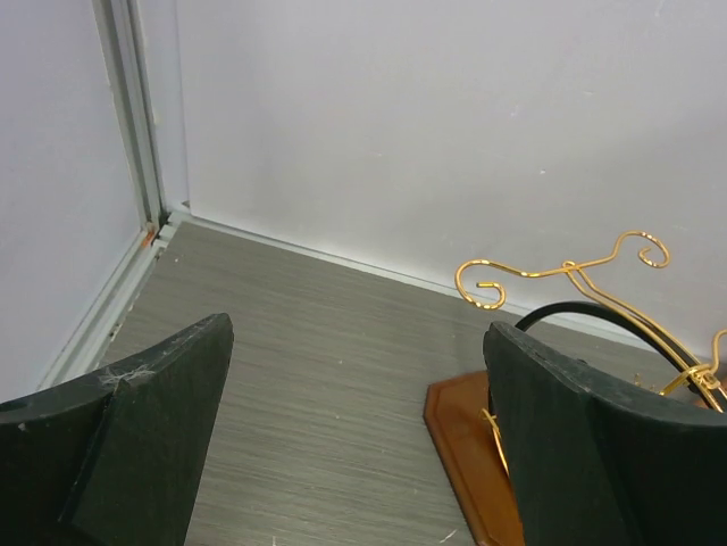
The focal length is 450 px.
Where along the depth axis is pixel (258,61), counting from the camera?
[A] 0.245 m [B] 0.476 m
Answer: [B]
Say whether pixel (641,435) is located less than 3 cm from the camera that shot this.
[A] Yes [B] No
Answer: [B]
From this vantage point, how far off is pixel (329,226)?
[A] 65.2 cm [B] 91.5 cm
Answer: [A]
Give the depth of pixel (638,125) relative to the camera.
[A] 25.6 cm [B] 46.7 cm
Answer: [B]
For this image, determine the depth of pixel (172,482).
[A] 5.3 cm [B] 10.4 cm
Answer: [B]
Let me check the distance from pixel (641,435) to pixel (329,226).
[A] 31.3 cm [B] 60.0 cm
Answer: [B]
